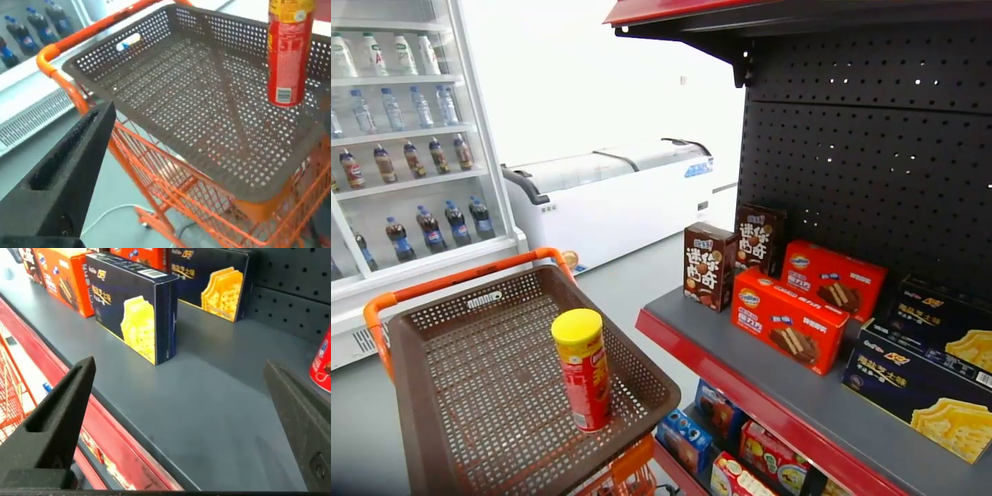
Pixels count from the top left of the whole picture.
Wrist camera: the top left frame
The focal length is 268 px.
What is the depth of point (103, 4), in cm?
172.8
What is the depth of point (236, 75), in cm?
57.6
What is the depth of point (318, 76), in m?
0.514
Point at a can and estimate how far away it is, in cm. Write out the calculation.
Position in the image: (289, 43)
Edges: (268, 44), (309, 45)
Apparent span = sqrt((309 - 268)^2 + (45 - 44)^2) = 41 px
Physical span ≈ 6.0 cm
Distance = focal length * physical span / apparent span = 268 * 6.0 / 41 = 39.2 cm
